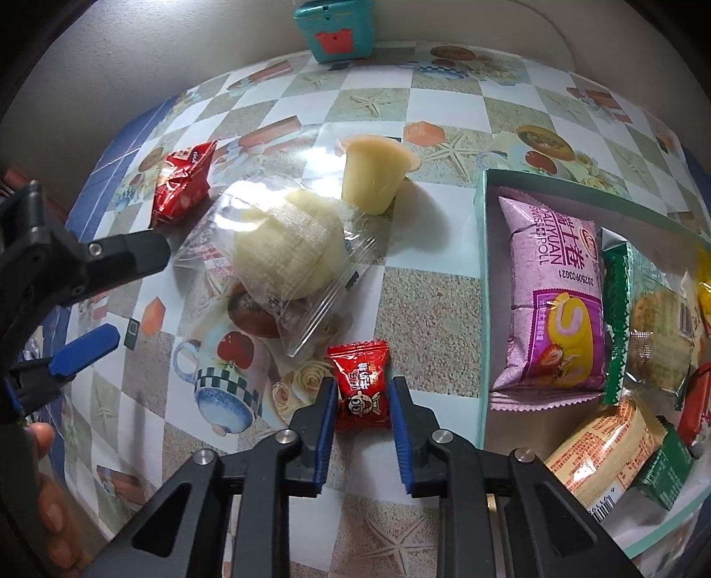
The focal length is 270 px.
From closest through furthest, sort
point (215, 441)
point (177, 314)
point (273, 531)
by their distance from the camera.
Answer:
point (273, 531)
point (215, 441)
point (177, 314)

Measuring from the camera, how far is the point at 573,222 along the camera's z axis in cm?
9.9

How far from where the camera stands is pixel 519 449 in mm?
67

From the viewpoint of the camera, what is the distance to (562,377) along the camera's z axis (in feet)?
0.283

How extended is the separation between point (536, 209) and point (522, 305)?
4.9 cm

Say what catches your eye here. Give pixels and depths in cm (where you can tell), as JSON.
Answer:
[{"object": "teal box", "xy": [482, 284]}, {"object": "small red candy", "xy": [362, 391], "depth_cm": 11.7}]

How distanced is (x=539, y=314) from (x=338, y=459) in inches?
4.55

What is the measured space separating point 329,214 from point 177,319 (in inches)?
5.09

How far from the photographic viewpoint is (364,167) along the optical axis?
0.128 meters

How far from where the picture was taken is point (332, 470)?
0.407 feet

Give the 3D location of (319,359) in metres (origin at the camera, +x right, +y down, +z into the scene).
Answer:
(-0.021, 0.024, 0.139)

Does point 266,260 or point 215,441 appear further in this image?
point 215,441

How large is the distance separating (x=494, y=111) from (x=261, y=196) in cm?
20.3

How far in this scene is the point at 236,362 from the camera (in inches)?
5.75

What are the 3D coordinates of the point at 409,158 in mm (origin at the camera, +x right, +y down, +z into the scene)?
(27, -83, 129)

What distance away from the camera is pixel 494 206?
121mm

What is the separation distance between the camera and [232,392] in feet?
0.466

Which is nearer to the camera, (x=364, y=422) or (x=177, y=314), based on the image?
(x=364, y=422)
